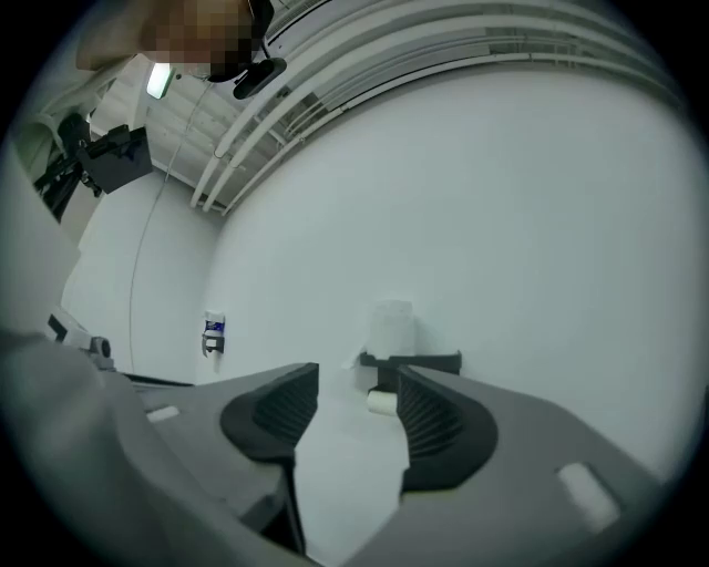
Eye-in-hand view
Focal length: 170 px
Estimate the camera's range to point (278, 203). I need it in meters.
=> 0.869 meters
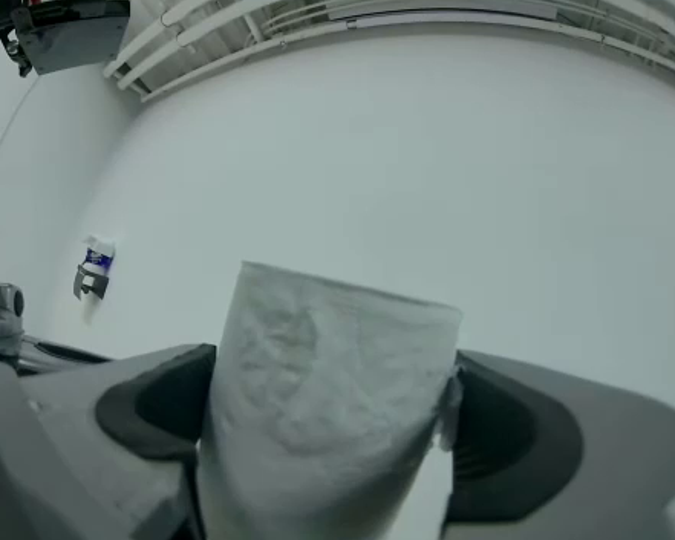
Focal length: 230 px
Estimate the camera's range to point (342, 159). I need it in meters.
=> 0.565 meters
